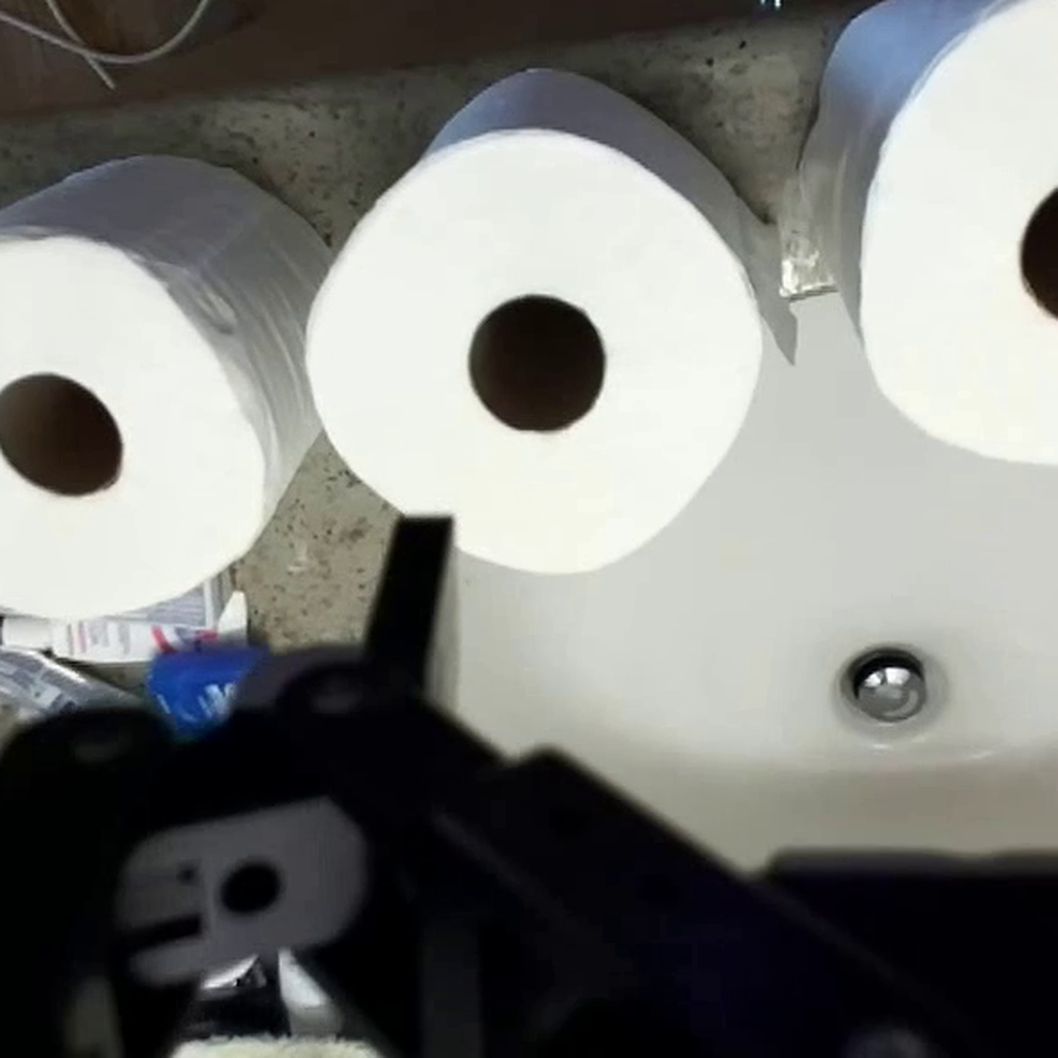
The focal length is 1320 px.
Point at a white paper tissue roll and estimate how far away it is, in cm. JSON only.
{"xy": [74, 397], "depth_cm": 43.1}
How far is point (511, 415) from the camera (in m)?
0.395
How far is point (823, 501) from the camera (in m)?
0.543
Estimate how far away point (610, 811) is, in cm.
9.2
